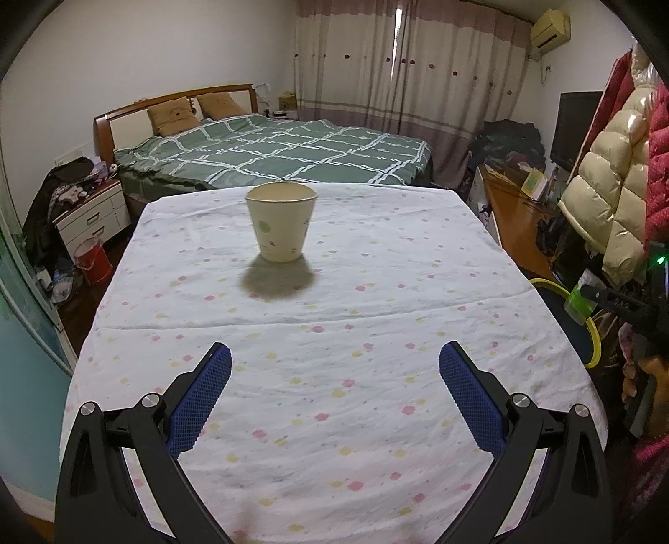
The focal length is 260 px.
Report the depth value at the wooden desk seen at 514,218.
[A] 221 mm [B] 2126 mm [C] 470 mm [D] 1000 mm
D

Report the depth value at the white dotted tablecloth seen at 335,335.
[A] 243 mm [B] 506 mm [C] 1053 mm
A

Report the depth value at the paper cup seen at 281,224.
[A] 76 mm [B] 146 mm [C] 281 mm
C

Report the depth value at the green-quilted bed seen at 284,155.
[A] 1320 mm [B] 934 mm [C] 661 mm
A

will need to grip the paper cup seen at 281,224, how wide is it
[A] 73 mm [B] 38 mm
A

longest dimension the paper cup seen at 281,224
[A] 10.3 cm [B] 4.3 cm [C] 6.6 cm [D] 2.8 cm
A

